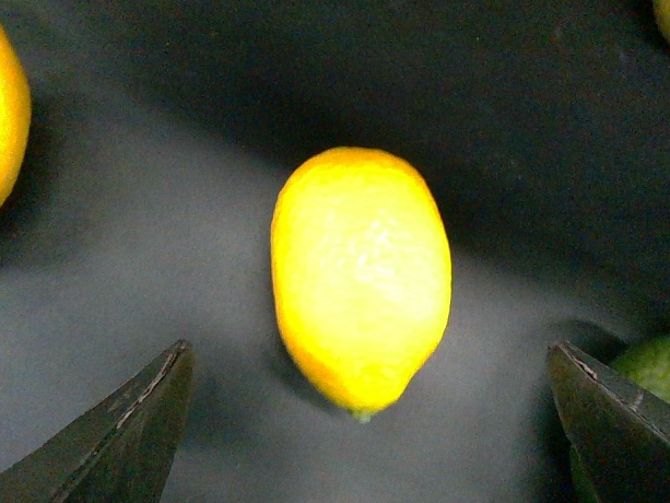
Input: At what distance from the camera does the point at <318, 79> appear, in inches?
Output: 7.7 inches
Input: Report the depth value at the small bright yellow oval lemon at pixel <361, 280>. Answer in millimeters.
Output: 122 millimeters
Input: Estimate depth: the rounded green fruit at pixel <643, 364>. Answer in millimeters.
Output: 156 millimeters
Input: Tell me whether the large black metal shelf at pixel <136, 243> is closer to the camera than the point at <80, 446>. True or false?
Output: false
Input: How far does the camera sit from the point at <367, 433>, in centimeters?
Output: 16.8 centimeters
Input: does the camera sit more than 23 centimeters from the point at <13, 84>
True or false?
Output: false
